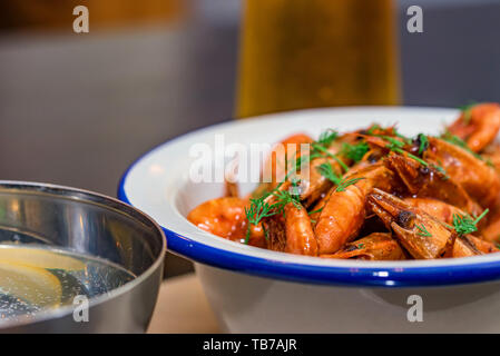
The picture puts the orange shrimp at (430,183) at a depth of fifty-one centimetres.
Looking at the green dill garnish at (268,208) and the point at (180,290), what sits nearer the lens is the green dill garnish at (268,208).
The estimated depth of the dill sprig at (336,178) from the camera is fifty-two centimetres.
